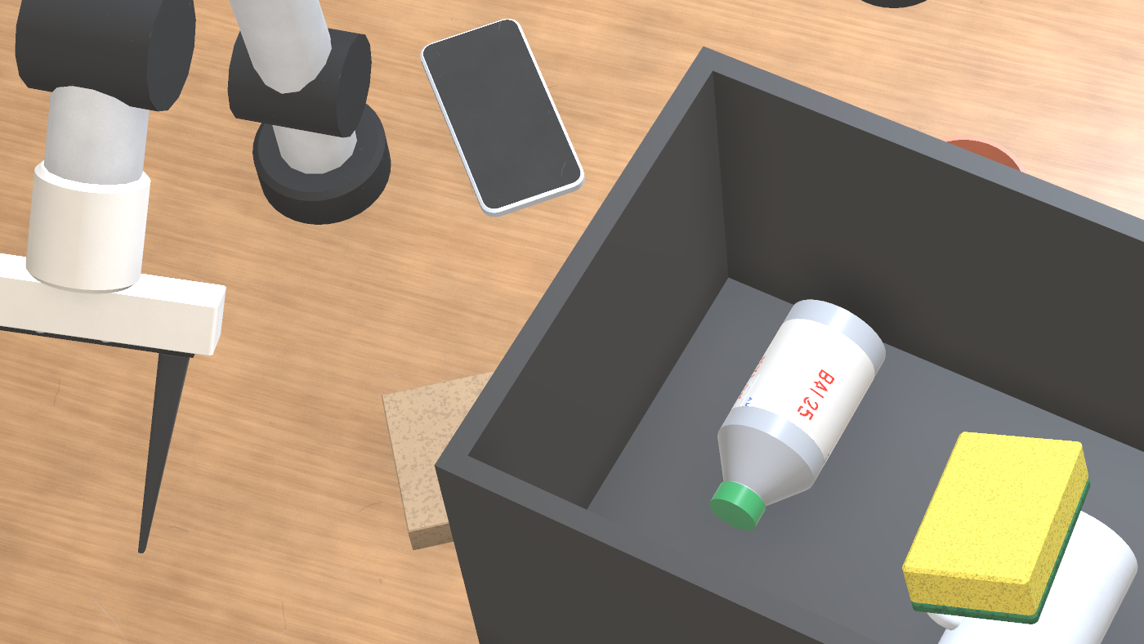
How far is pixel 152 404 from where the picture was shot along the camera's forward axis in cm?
190.0

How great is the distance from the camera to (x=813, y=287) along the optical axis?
1.865 m

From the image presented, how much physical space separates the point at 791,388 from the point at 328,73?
338 millimetres

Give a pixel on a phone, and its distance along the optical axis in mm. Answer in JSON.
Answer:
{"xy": [502, 118], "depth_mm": 1980}

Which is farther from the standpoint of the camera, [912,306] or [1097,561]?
[912,306]

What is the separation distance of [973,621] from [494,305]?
39.0cm

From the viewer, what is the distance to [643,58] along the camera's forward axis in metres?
2.006

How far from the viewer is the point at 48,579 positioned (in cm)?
184.2

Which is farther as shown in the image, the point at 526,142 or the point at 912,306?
the point at 526,142

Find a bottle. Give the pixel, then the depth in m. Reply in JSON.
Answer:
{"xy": [793, 409], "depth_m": 1.785}

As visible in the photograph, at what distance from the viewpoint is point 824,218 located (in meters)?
1.793

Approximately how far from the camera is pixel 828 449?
180.0cm

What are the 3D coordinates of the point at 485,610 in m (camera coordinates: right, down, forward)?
(-0.049, 0.163, 1.742)

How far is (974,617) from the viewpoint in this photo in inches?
65.11

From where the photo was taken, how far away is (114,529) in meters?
1.856

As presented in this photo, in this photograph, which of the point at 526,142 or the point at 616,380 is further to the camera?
the point at 526,142

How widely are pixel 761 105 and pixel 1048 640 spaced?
1.101ft

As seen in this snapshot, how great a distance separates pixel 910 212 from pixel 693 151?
12.7cm

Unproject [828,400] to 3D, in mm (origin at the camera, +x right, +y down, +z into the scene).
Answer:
(150, 46, 1795)
